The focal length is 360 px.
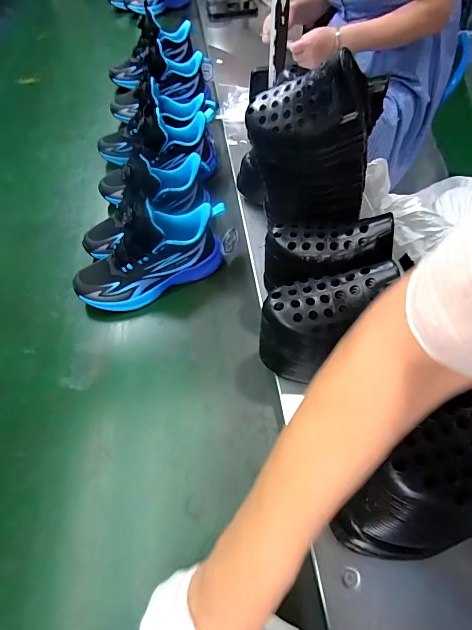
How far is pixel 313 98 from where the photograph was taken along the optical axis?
1.283ft

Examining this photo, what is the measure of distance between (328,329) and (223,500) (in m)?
0.240

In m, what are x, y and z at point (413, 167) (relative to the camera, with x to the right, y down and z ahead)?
(0.536, -0.446, 1.097)

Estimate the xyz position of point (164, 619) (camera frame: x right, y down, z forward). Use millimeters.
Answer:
(-53, 224, 266)

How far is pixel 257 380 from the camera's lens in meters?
0.508

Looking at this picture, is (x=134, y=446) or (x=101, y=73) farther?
(x=101, y=73)

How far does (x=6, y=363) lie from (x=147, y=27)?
0.899 m

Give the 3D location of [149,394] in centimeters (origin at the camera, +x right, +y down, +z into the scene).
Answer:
(-12.1, 11.2, 50.6)

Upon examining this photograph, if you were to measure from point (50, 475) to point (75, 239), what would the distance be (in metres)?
0.406

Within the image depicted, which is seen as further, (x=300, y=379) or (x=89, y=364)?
(x=89, y=364)

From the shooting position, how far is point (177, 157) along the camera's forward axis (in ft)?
2.261

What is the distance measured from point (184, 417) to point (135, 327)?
0.555 ft

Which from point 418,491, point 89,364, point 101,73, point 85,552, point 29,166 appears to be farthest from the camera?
point 101,73

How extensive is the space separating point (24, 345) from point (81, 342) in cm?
9.0

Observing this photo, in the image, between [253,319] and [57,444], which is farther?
[253,319]

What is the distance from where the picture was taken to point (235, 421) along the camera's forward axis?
484 millimetres

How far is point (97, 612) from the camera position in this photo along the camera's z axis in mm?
373

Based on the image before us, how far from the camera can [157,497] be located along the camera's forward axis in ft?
1.427

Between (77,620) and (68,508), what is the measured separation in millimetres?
108

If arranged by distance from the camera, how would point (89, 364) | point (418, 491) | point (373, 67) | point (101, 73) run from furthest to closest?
1. point (101, 73)
2. point (373, 67)
3. point (89, 364)
4. point (418, 491)

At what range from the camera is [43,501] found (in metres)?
0.436

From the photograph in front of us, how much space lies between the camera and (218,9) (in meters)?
1.350

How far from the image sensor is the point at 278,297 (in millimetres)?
421
